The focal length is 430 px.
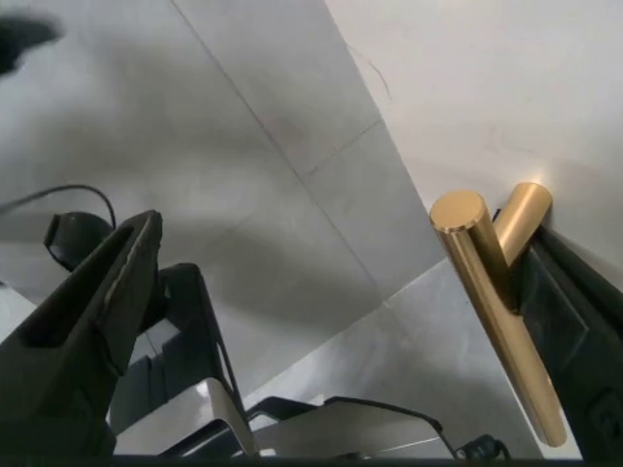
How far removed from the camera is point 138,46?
49.7 centimetres

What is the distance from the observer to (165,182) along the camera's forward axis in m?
0.60

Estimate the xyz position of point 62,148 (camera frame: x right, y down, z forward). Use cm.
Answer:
(-33.0, -11.3, 54.7)

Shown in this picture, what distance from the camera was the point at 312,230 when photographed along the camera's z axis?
2.322 ft

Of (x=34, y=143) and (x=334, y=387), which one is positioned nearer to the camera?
(x=34, y=143)

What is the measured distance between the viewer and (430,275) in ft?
2.74

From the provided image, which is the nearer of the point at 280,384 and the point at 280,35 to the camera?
the point at 280,35

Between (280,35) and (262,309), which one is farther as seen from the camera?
(262,309)

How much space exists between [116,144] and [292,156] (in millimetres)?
243

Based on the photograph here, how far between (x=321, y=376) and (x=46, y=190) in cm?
61.7

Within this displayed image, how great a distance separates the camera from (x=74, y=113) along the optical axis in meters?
0.53

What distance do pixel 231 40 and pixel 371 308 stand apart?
55.7 cm

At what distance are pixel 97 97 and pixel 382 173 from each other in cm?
41.5

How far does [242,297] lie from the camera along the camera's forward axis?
2.501 feet

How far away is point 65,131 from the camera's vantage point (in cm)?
53.6

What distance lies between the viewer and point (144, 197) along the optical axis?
0.61 m

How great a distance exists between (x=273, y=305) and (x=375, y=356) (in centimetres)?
24.4

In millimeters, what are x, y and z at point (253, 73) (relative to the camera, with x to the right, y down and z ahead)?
(-75, -207, 543)

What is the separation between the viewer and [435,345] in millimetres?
821

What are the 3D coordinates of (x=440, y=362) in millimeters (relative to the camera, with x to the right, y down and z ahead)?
(241, 242, 799)

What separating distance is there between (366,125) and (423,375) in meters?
0.48
